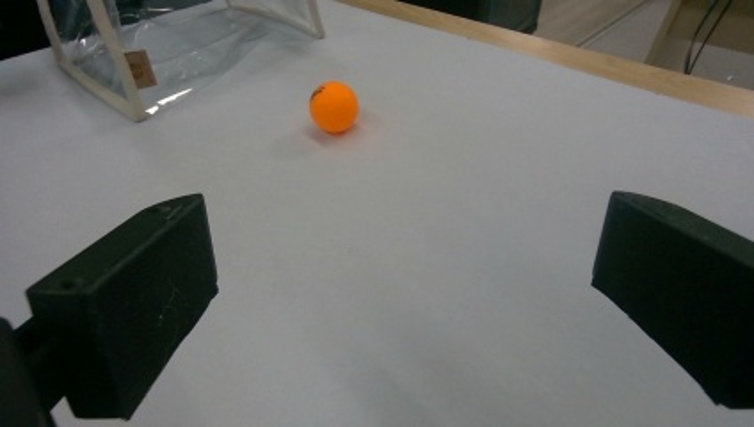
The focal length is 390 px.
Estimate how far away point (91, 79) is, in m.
0.409
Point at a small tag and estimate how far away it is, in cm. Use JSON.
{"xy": [137, 57], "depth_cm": 33.5}
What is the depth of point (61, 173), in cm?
30.8
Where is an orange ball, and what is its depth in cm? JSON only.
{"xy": [333, 102], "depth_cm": 30.0}
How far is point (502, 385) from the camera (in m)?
0.177
